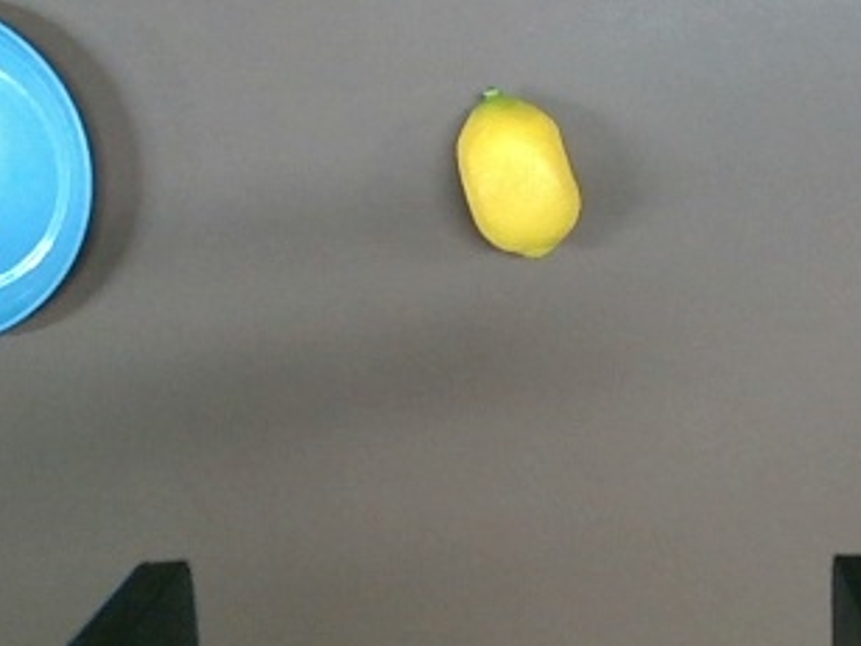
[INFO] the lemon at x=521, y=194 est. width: 5 cm.
